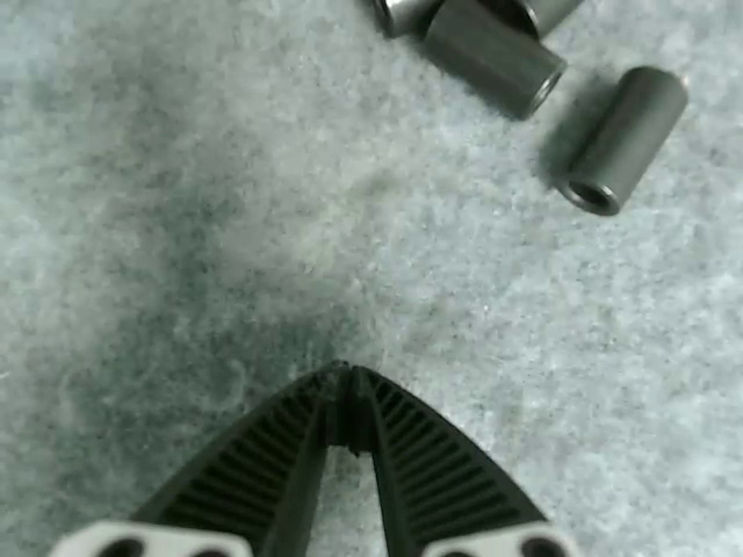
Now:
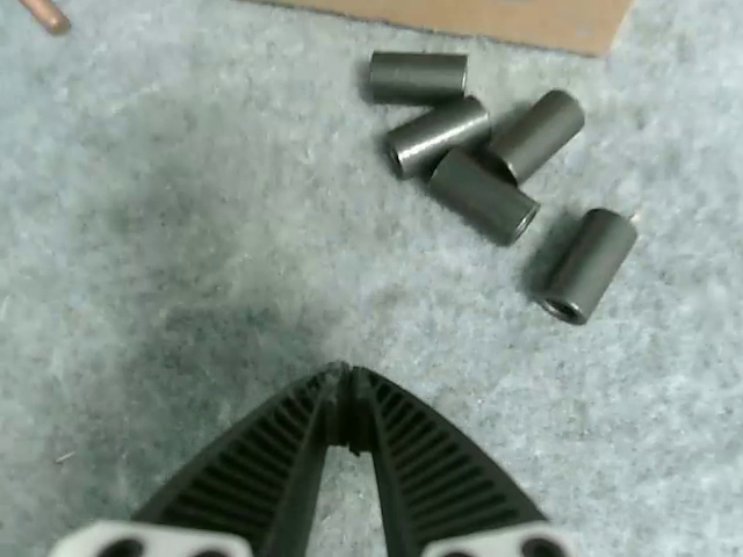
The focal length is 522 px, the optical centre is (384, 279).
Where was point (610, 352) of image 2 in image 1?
[643, 249]
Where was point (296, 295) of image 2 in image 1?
[262, 183]
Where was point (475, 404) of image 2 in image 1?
[480, 311]
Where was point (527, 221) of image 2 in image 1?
[549, 85]
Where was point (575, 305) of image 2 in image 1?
[608, 189]
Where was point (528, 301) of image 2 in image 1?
[547, 188]
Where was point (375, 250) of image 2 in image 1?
[359, 127]
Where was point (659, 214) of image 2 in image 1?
[713, 77]
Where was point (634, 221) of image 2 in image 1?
[685, 82]
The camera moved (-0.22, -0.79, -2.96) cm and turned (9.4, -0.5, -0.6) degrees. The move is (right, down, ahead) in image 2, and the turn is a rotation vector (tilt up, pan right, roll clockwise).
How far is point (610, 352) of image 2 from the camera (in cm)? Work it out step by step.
Same point in image 1: (643, 249)
Lens distortion: small
Corrected for the turn = (643, 249) rotated by (-9.4, 0.5, 0.6) degrees = (650, 338)
Disparity in x = 650 − 610 = 40 px
Pixels from centre = 650 − 384 = 266 px
Depth = (focal length × move right − pixels from centre × move ahead) / disparity = (522 × (-0.22) − 266 × (-2.96)) / 40 = (-114.84 − (-787.36)) / 40 = 672.52 / 40 = 16.8 cm
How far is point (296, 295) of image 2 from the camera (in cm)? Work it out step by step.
Same point in image 1: (262, 183)
Lens distortion: small
Corrected for the turn = (262, 183) rotated by (-9.4, 0.5, 0.6) degrees = (269, 269)
Disparity in x = 269 − 296 = -27 px
Pixels from centre = 269 − 384 = -115 px
Depth = (focal length × move right − pixels from centre × move ahead) / disparity = (522 × (-0.22) − (-115) × (-2.96)) / (-27) = (-114.84 − 340.4) / (-27) = -455.24 / (-27) = 16.9 cm
